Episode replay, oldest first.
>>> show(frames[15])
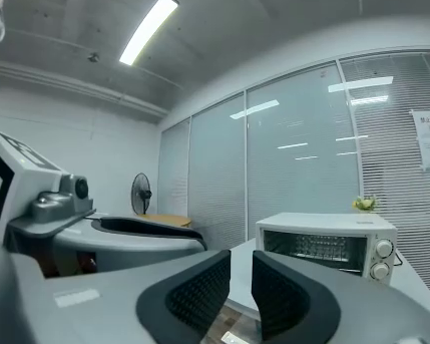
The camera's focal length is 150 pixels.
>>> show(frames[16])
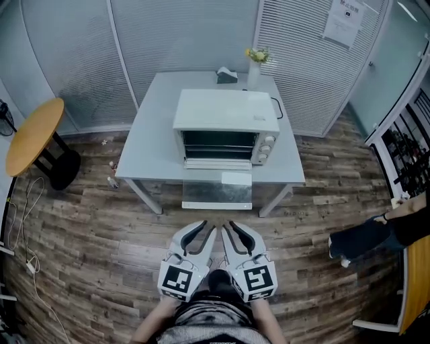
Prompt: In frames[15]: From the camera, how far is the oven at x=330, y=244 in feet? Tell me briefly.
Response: Close to 1.6ft.

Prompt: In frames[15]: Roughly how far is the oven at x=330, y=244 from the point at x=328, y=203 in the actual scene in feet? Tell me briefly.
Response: Roughly 2.4ft in a straight line.

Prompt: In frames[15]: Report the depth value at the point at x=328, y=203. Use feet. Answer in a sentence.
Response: That's 3.4ft.

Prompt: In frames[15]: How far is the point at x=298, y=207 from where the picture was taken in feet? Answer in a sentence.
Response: It's about 4.0ft away.

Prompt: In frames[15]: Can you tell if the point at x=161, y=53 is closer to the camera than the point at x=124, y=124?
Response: Yes.

